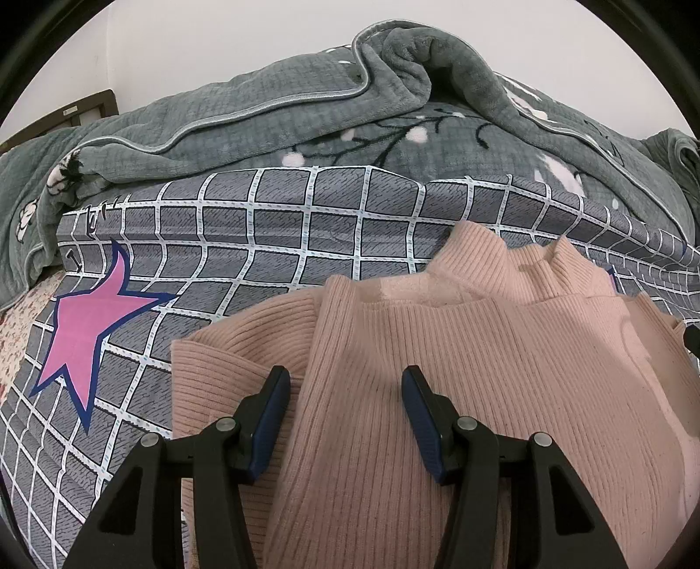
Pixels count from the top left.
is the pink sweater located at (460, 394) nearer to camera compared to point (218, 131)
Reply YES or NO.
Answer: YES
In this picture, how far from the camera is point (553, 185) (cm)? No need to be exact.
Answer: 18 cm
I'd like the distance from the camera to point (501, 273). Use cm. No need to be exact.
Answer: 16 cm
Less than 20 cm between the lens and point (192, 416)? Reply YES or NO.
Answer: YES
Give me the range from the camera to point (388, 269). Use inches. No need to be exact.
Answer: 8 in
